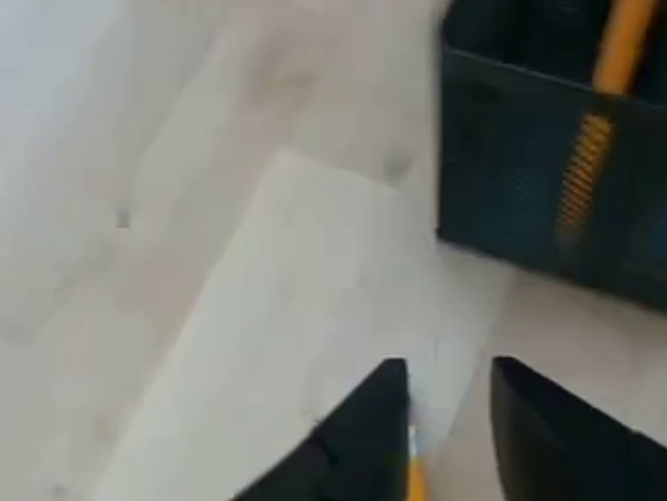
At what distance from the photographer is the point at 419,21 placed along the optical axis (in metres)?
0.224

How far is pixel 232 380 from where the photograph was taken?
0.191 m

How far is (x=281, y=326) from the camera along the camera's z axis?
0.194 meters

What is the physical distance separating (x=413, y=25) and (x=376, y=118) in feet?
0.134

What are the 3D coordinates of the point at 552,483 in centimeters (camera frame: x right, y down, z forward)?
(2.7, 2.9, 7.2)

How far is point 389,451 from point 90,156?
0.191 metres

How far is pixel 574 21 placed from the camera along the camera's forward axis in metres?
0.200

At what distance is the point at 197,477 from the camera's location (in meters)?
0.182

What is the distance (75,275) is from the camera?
0.696 ft

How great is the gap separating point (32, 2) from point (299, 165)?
0.136 m

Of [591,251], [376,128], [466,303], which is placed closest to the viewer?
[591,251]

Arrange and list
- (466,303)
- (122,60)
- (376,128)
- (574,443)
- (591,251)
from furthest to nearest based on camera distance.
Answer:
1. (122,60)
2. (376,128)
3. (466,303)
4. (591,251)
5. (574,443)

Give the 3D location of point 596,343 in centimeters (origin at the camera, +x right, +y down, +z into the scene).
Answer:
(8.0, 2.8, 17.6)

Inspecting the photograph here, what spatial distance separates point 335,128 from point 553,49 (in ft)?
0.260

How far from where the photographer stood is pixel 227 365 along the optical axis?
0.193 m

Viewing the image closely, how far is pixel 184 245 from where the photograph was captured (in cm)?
20.9

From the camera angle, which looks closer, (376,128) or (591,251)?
(591,251)

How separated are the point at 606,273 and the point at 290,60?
0.134m

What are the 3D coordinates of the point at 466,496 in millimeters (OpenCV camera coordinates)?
(38, 70, 168)

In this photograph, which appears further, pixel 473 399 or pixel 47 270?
pixel 47 270

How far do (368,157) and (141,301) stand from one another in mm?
90

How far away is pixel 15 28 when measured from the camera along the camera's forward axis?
0.827ft

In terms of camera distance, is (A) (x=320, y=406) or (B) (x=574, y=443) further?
(A) (x=320, y=406)
